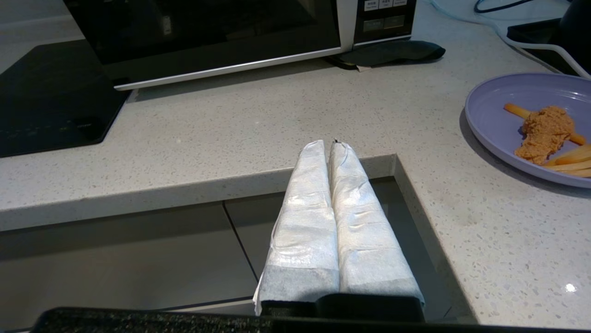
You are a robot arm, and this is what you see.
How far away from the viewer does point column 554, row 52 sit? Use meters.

Approximately 0.401 meters.

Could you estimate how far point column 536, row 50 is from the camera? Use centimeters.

Approximately 42.4 centimeters.

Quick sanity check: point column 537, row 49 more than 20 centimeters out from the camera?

Yes.

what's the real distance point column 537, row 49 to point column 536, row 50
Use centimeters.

Approximately 0.3 centimeters.

